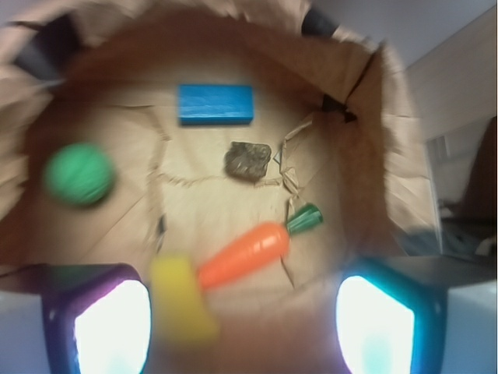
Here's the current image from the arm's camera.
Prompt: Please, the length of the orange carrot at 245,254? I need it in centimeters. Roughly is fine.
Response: It measures roughly 8 cm.

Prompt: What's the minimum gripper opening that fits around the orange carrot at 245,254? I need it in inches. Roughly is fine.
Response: 1 in, roughly.

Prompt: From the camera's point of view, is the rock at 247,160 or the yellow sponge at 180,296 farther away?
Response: It would be the rock.

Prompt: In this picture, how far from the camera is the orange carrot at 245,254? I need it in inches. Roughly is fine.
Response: Close to 8 in.

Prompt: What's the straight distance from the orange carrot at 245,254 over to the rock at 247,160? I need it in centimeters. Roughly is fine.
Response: Roughly 7 cm.

